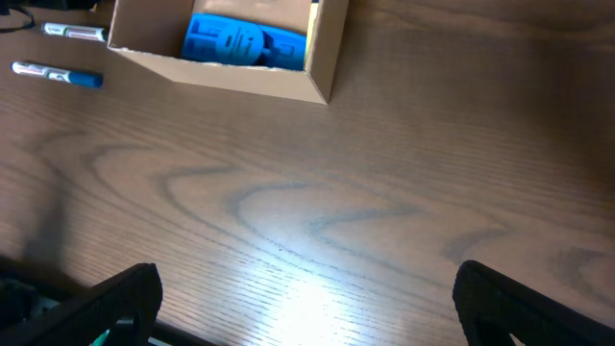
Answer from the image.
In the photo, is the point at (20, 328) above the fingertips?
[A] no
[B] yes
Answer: [A] no
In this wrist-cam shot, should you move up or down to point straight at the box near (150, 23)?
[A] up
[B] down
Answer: [A] up
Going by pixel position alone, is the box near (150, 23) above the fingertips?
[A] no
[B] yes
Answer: [B] yes
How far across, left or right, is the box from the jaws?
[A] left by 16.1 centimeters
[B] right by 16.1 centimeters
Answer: [A] left by 16.1 centimeters
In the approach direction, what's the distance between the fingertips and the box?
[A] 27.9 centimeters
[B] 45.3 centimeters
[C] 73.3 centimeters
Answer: [A] 27.9 centimeters
